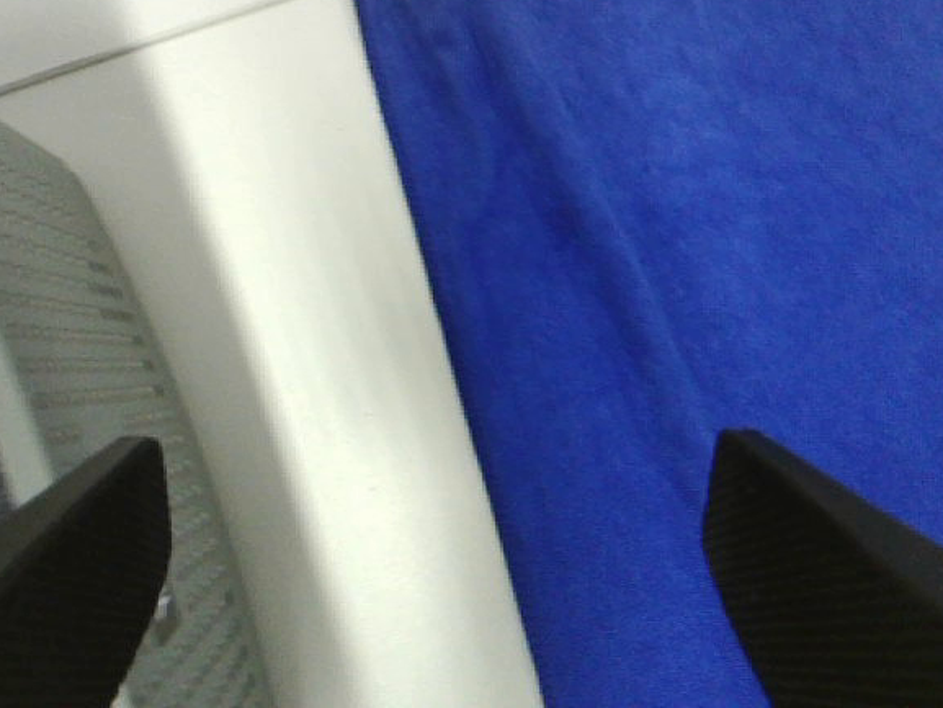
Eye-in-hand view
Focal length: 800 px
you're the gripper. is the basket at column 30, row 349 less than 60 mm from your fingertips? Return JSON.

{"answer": false}

